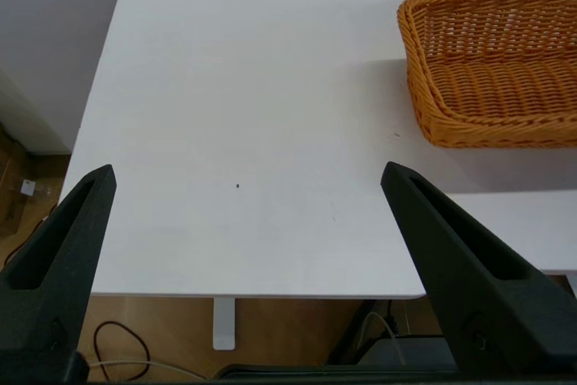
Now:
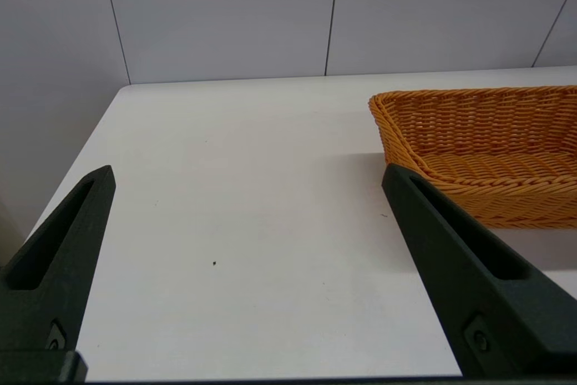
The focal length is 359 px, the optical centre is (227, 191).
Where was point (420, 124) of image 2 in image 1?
[451, 30]
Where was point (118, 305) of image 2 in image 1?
[159, 225]
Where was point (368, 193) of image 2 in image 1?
[384, 109]
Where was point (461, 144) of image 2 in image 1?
[492, 51]
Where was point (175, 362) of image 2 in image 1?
[210, 271]
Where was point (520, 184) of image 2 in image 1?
[530, 122]
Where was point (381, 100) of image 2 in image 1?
[411, 9]
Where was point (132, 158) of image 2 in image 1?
[151, 70]
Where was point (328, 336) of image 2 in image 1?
[333, 250]
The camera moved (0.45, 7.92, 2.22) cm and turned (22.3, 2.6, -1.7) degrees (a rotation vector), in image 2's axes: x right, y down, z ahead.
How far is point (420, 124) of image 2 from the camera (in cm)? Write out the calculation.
In image 1: (451, 30)
Lens distortion: small
With the camera's turn undone = (451, 30) rotated by (-22.3, -2.6, 1.7) degrees = (414, 187)
Parallax in y = 187 - 124 = 63 px
Pixels from centre = 187 - 191 = -4 px
Depth = (focal length * move down - pixels from centre * move ahead) / parallax = (359 * 7.92 - (-4) * 2.22) / 63 = (2843.28 - (-8.88)) / 63 = 2852.16 / 63 = 45.3 cm
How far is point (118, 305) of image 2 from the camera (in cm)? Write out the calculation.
In image 1: (159, 225)
Lens distortion: small
With the camera's turn undone = (159, 225) rotated by (-22.3, -2.6, 1.7) degrees = (129, 378)
Parallax in y = 378 - 305 = 73 px
Pixels from centre = 378 - 191 = 187 px
Depth = (focal length * move down - pixels from centre * move ahead) / parallax = (359 * 7.92 - 187 * 2.22) / 73 = (2843.28 - 415.14) / 73 = 2428.14 / 73 = 33.3 cm
